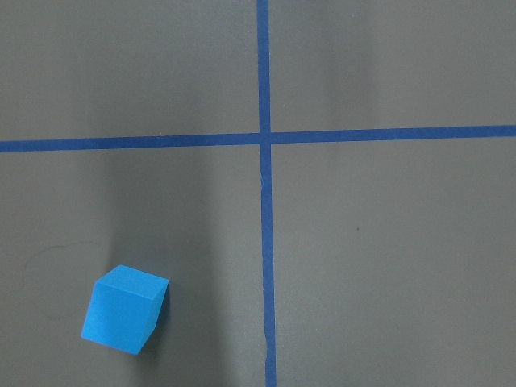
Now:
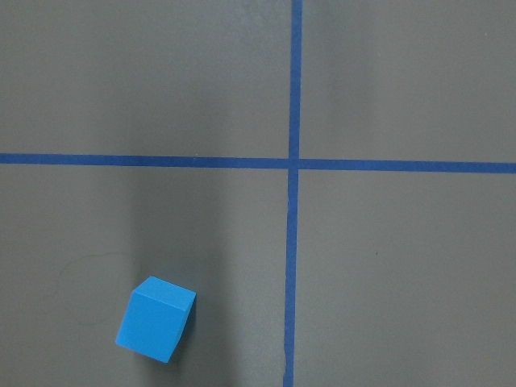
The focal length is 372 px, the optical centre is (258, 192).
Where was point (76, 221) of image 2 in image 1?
[37, 210]
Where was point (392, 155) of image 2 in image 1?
[370, 124]
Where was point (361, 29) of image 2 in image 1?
out of view
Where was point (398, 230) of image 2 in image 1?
[379, 203]
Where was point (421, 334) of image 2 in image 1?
[407, 312]
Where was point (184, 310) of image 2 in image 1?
[152, 299]
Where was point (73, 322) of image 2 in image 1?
[43, 315]
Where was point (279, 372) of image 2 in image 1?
[260, 357]
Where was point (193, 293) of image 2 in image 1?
[165, 279]
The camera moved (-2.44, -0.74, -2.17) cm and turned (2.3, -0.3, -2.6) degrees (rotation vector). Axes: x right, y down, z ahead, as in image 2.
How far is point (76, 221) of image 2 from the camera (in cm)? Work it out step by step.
Match in image 1: (37, 210)
Lens distortion: small
Corrected for the turn = (37, 210) rotated by (-2.3, 0.3, 2.6) degrees = (38, 215)
Shift in x = 38 - 76 = -38 px
Pixels from centre = 38 - 258 = -220 px
Depth = (focal length × move right - pixels from centre × move ahead) / shift = (372 × (-2.44) - (-220) × (-2.17)) / (-38) = (-907.68 - 477.4) / (-38) = -1385.08 / (-38) = 36.4 cm
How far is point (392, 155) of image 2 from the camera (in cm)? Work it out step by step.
Match in image 1: (370, 124)
Lens distortion: small
Corrected for the turn = (370, 124) rotated by (-2.3, 0.3, 2.6) degrees = (374, 144)
Shift in x = 374 - 392 = -18 px
Pixels from centre = 374 - 258 = 116 px
Depth = (focal length × move right - pixels from centre × move ahead) / shift = (372 × (-2.44) - 116 × (-2.17)) / (-18) = (-907.68 - (-251.72)) / (-18) = -655.96 / (-18) = 36.4 cm
